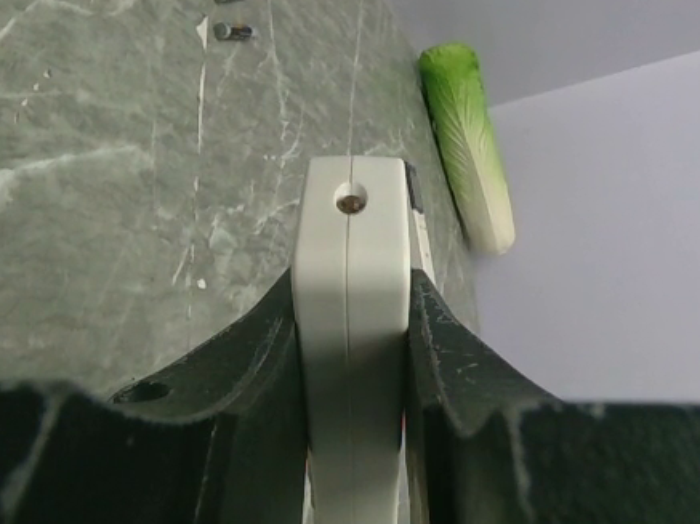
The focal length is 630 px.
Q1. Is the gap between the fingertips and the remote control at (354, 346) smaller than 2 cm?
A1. No.

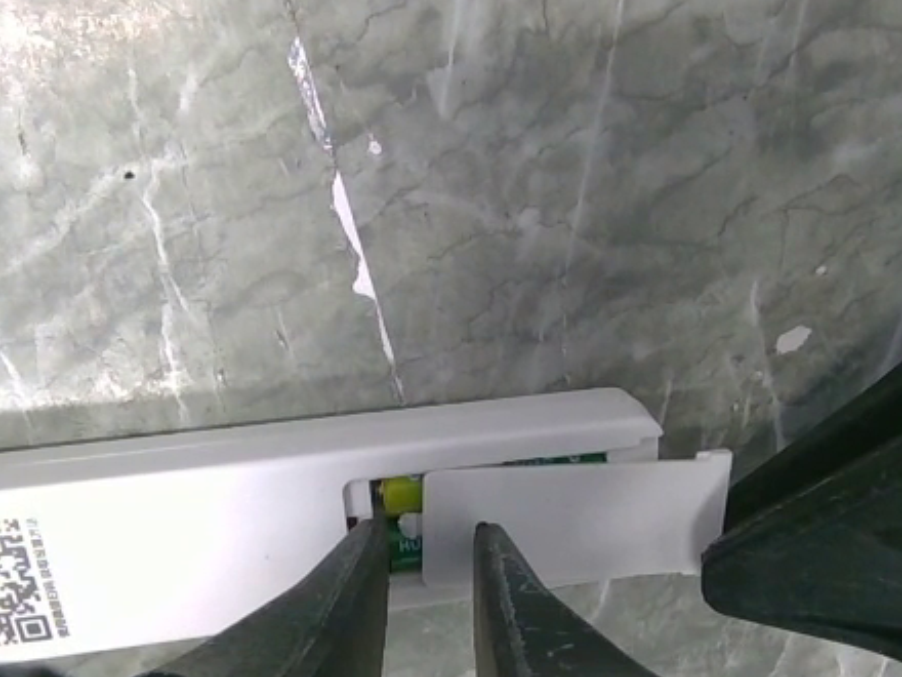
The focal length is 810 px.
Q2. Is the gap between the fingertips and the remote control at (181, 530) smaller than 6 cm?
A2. Yes.

